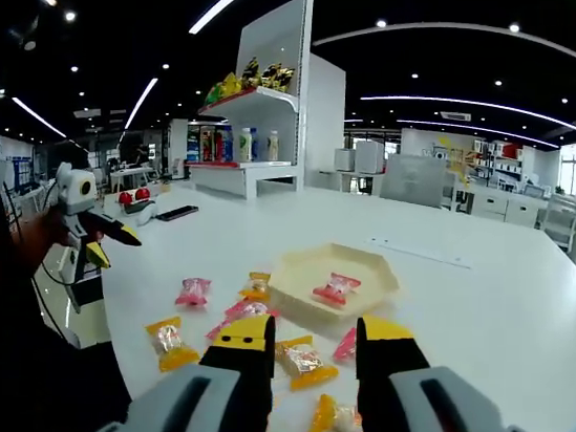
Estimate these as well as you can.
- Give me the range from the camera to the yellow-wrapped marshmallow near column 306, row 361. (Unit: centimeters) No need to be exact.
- 19cm
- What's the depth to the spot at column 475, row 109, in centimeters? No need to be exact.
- 375cm
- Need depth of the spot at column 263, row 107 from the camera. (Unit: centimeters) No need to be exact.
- 118cm
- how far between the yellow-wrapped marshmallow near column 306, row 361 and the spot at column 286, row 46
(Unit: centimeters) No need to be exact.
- 149cm
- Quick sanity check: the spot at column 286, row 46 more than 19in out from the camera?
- yes
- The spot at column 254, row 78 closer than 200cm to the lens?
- yes
